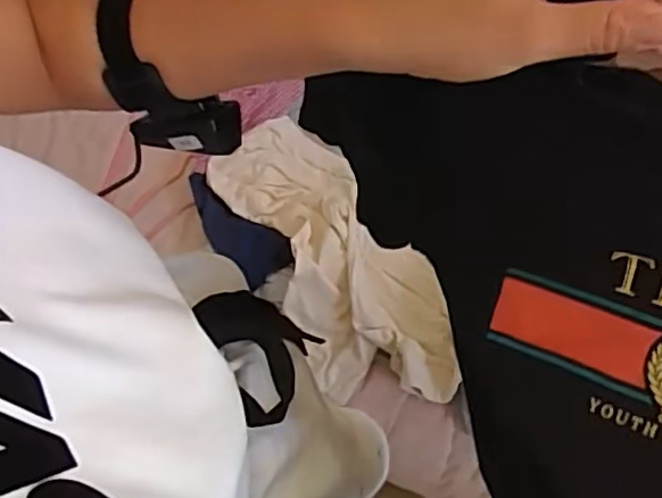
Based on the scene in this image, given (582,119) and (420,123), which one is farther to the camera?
(420,123)

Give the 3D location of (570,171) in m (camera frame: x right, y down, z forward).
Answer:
(0.184, -0.060, 0.530)

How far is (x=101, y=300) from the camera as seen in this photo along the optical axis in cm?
34.7

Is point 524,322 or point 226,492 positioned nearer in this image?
point 226,492

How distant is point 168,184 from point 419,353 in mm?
442

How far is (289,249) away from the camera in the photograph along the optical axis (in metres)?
0.963

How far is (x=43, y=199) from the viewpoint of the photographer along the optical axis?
0.349m

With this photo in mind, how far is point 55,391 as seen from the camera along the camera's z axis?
11.55 inches

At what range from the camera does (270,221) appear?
0.992 meters

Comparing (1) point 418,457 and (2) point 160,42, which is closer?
(2) point 160,42

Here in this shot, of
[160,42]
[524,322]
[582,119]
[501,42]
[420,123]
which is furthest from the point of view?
[420,123]

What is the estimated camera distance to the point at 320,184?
1.031 metres

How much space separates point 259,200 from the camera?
1.001m

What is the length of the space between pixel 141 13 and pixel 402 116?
0.807 ft

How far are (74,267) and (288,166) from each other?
70.2 cm

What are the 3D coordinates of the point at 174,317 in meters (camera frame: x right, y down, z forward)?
(-0.085, 0.037, 0.373)

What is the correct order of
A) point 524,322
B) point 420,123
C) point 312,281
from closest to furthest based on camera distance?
1. point 524,322
2. point 420,123
3. point 312,281

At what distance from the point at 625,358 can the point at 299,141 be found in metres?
0.727

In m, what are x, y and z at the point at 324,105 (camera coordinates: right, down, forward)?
(-0.005, -0.119, 0.576)

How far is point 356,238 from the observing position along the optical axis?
983 mm

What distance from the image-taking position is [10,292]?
312mm

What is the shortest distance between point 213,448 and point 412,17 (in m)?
0.226

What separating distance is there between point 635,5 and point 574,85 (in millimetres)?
197
